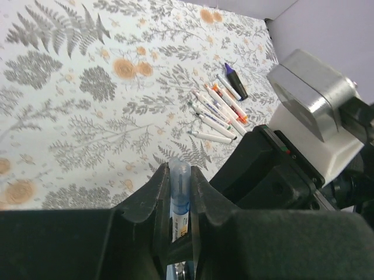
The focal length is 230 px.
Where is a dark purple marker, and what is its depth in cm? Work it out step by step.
Position in the image: (235, 80)
Opposite edges: (225, 63), (243, 99)
Apparent size = √((243 - 225)² + (99 - 63)²) = 40 px
Physical size ≈ 9.6 cm
Depth = focal length · physical size / apparent size = 230 · 9.6 / 40 = 55.2 cm
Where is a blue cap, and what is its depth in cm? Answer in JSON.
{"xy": [179, 178], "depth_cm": 13.0}
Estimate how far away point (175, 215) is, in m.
0.152
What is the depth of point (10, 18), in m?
0.330
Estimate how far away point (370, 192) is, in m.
0.198
